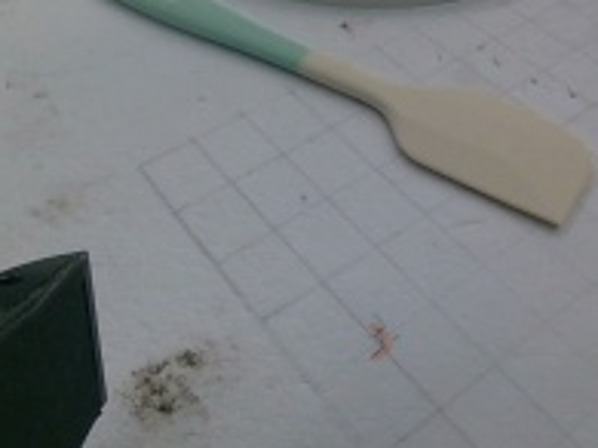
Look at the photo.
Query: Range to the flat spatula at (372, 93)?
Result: About 226 millimetres.
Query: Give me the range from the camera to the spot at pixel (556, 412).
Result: About 156 millimetres.
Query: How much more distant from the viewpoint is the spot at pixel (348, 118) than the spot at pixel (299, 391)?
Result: About 62 millimetres.
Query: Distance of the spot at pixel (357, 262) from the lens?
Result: About 187 millimetres.
